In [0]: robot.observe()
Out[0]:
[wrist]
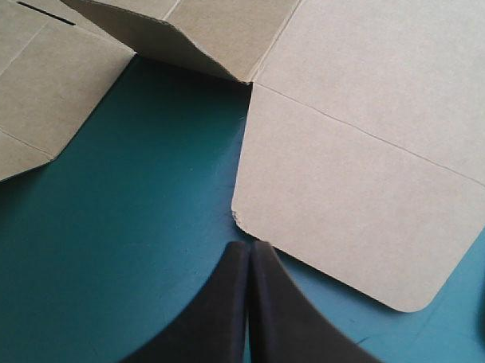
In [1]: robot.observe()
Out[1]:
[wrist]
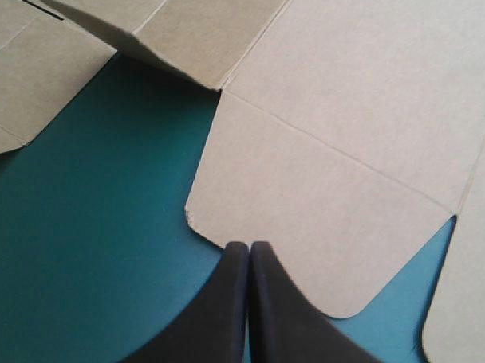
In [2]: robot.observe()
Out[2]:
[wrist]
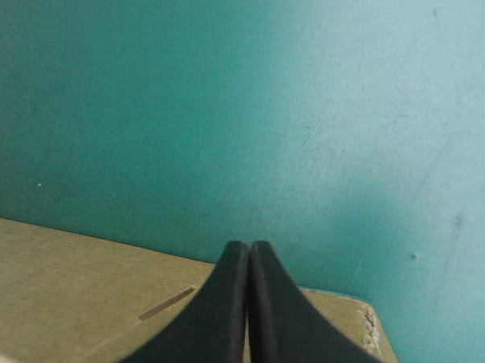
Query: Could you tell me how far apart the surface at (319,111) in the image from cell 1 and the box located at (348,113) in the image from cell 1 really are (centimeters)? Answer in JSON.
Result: {"estimate_cm": 2.1}
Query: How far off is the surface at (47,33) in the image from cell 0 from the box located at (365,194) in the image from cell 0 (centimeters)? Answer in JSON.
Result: {"estimate_cm": 26.9}
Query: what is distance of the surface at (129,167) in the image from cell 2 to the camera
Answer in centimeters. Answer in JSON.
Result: {"estimate_cm": 33.8}
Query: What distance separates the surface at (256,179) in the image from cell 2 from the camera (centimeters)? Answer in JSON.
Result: {"estimate_cm": 30.5}
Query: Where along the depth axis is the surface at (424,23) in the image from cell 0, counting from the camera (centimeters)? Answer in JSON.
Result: {"estimate_cm": 30.7}
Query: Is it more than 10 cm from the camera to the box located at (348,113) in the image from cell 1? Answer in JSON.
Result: {"estimate": true}
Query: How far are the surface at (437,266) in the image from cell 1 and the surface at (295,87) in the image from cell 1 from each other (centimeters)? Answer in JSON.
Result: {"estimate_cm": 15.6}
